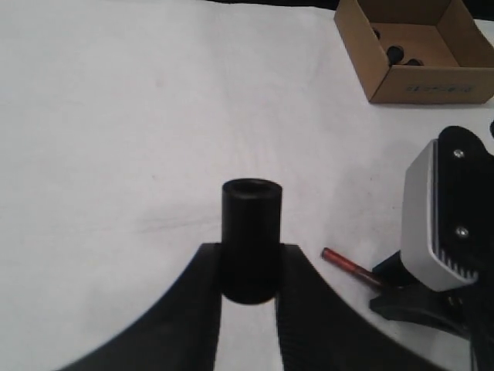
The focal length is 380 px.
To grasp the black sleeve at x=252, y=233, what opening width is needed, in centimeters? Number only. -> 1.8
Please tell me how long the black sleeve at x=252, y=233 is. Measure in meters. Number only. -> 0.038
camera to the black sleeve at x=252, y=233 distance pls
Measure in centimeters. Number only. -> 10.9
